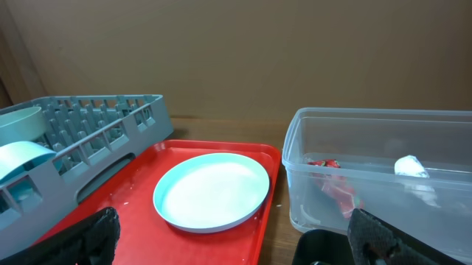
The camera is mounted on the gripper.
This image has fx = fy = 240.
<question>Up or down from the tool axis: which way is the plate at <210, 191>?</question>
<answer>down</answer>
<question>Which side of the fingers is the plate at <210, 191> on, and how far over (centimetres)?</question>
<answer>4.0 to the left</answer>
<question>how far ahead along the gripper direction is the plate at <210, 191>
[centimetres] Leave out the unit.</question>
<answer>24.6</answer>
